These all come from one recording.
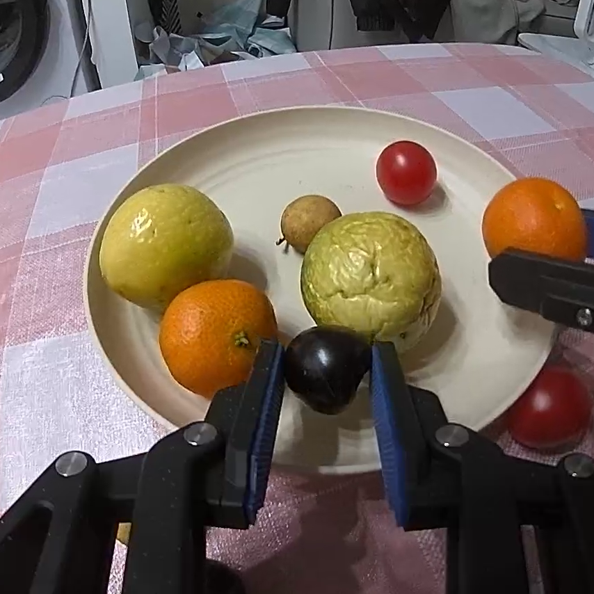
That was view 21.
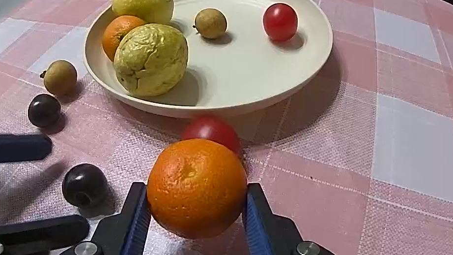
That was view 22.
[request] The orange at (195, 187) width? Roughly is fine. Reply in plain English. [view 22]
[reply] The estimated width of the orange at (195, 187) is 4 centimeters.
